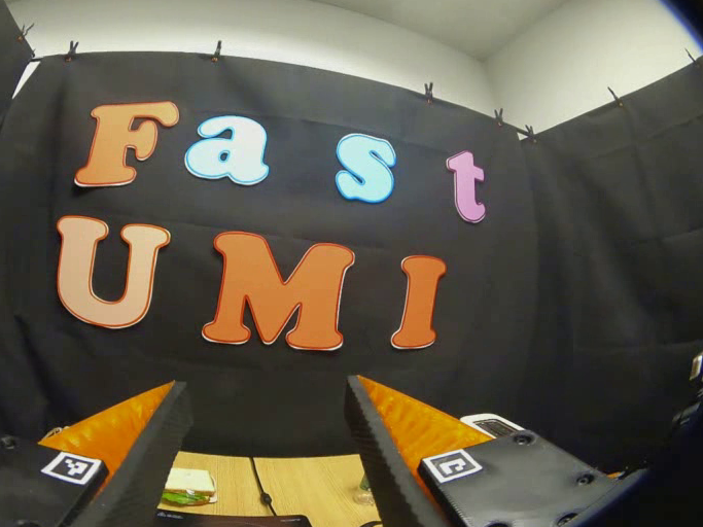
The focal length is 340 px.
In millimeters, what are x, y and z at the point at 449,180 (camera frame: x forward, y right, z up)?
(1003, 329, 288)

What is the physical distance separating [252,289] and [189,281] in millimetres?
147

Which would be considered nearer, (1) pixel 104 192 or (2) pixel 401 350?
(1) pixel 104 192

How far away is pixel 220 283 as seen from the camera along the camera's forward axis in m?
0.700

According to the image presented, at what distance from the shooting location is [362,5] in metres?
1.954

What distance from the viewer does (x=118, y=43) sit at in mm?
1329

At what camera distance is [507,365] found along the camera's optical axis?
907mm

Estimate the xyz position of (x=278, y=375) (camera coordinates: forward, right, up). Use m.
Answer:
(0.735, -0.159, -0.307)

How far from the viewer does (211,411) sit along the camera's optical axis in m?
0.675

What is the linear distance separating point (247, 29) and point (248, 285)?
217.7 centimetres

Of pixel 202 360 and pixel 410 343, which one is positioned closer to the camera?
pixel 202 360

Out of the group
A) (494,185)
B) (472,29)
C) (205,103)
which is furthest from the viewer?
(472,29)

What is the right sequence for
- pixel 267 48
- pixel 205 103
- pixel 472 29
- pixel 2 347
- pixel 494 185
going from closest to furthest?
pixel 2 347, pixel 205 103, pixel 494 185, pixel 267 48, pixel 472 29

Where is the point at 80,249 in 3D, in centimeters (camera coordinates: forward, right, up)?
(57.8, -62.6, 2.3)

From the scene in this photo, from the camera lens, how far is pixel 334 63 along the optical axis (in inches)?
75.05

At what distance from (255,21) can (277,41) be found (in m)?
0.299

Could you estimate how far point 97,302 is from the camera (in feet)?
1.922

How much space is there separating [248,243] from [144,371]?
17.20 inches

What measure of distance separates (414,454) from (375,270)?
0.754 meters

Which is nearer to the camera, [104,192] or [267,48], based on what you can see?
[104,192]

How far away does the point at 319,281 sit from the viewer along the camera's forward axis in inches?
30.84

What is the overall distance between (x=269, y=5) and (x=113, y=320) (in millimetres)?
2661

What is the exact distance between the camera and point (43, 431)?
0.480 m
